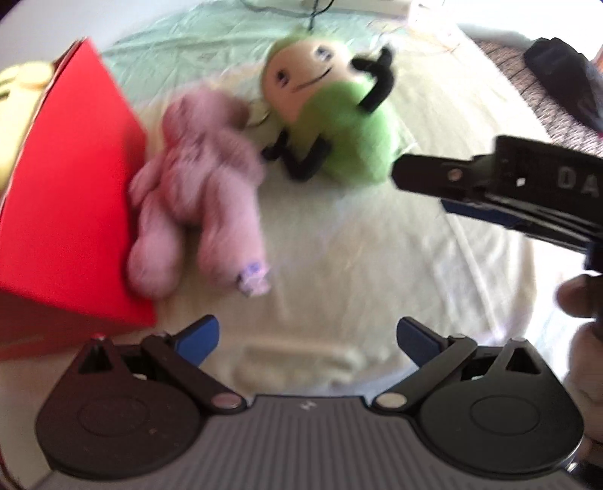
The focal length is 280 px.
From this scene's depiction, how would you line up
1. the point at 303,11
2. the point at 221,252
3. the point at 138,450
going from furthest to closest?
the point at 303,11, the point at 221,252, the point at 138,450

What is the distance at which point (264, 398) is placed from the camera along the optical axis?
0.060 metres

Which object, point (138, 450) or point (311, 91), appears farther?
point (311, 91)

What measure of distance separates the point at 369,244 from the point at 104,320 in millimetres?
178

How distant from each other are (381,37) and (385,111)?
0.214 meters

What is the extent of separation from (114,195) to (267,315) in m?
0.139

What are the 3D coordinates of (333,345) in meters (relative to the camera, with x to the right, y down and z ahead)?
(0.014, 0.058, 0.165)

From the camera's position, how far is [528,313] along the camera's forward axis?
0.160 meters

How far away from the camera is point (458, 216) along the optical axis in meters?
0.188

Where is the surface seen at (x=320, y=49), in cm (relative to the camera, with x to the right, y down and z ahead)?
(0.7, -14.1, 15.9)

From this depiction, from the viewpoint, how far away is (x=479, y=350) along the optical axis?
8.2 cm

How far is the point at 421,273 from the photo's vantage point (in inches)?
6.96

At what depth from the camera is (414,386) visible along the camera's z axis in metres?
0.065

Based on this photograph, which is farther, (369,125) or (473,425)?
(369,125)

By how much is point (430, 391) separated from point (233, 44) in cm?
39.5

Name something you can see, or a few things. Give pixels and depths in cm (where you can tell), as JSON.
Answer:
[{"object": "pink plush bear", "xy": [204, 196], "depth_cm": 16.4}, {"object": "red cardboard box", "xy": [72, 196]}]

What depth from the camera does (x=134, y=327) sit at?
162mm

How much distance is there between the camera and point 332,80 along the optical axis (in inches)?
6.03
